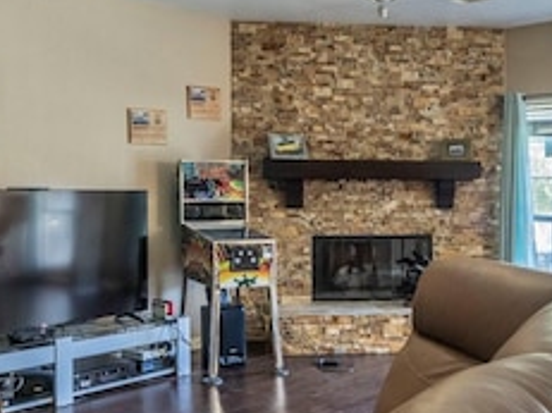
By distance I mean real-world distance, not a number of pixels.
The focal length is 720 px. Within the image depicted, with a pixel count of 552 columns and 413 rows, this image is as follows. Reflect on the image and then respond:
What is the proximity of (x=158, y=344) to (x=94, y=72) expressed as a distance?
1867mm

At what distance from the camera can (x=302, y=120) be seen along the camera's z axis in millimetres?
5733

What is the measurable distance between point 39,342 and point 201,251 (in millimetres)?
1198

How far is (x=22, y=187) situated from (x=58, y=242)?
51 centimetres

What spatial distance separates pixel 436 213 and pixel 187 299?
205 cm

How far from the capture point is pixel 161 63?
5407mm

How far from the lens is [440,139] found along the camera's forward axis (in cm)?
571

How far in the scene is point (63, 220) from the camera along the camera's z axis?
178 inches

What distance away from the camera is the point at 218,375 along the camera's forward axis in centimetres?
480

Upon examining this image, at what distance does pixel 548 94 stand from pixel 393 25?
135 cm

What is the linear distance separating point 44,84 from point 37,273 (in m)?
1.24

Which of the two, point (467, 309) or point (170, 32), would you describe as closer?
point (467, 309)

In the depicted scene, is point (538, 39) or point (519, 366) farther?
point (538, 39)

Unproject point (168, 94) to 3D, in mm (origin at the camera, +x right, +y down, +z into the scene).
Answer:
(-745, -815, 5437)

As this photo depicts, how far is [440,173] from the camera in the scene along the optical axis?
5.52 m

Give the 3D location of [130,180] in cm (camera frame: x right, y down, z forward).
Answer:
(-99, -18, 530)

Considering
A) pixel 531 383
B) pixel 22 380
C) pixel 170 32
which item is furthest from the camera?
pixel 170 32

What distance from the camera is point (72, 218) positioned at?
457 centimetres

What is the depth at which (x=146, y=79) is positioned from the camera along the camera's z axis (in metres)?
5.33

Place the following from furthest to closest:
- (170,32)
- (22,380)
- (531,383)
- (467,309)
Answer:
(170,32) → (22,380) → (467,309) → (531,383)

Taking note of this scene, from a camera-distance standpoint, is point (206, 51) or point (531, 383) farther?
point (206, 51)

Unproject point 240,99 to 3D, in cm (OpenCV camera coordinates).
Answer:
(-25, -84, 577)

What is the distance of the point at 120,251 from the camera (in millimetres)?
4797
